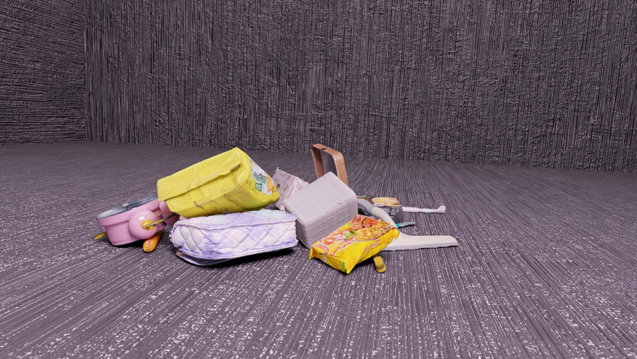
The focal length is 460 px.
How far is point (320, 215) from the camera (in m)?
0.822
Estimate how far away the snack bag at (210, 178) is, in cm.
83.3
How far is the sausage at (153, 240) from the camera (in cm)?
85.1
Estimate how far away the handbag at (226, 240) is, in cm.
78.7
